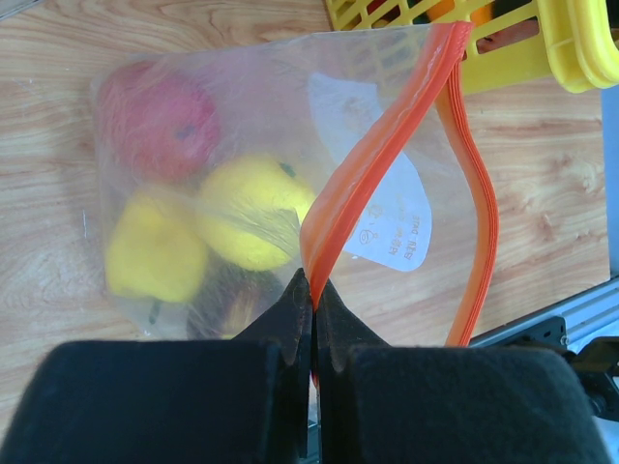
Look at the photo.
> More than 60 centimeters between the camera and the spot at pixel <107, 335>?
No.
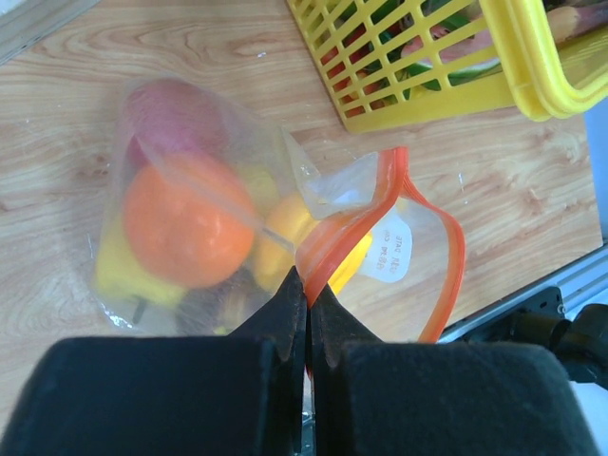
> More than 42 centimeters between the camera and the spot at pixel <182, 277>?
No.
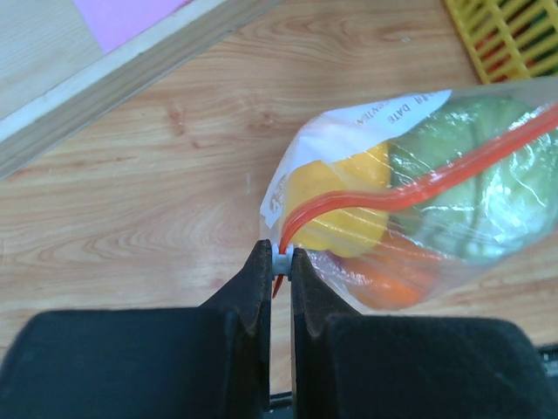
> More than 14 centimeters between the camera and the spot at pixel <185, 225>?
Yes.
